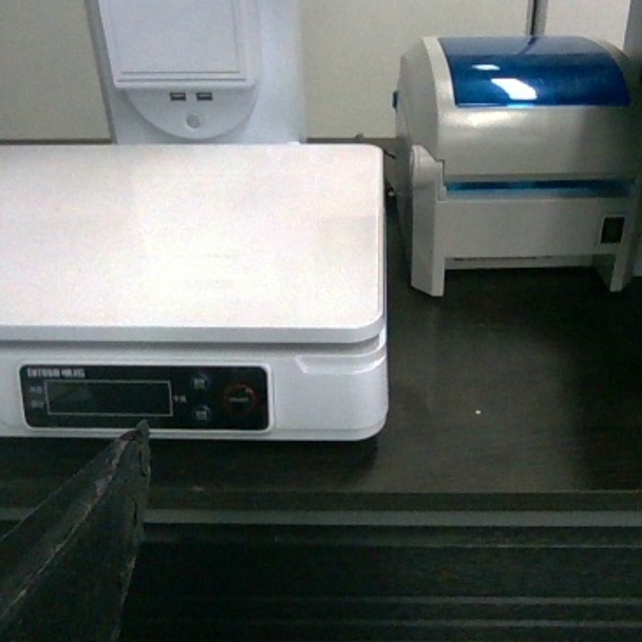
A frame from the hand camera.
Prompt: The blue-lidded printer at (x=523, y=133) right of the gripper?
Response: Yes

Prompt: If we only count the gripper's forward direction, how far is the blue-lidded printer at (x=523, y=133) from the fingertips (centimetres)?
Response: About 40.1 centimeters

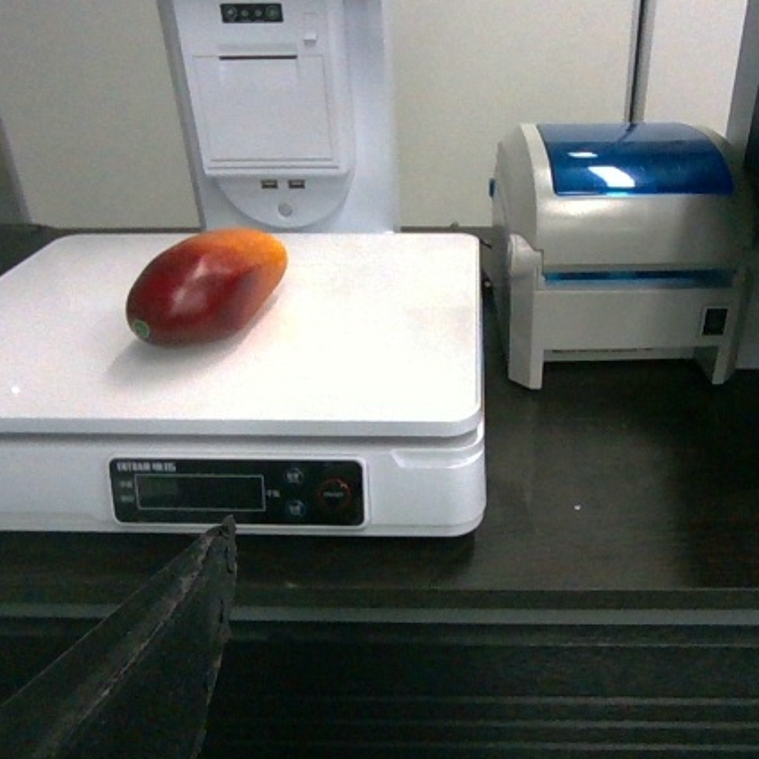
Prompt: The blue-lidded printer at (x=619, y=221) right of the gripper?
Response: Yes

Prompt: If we only count the gripper's forward direction, how far is the mango at (x=205, y=286) from the fingertips (centimetres)?
Response: About 29.4 centimeters

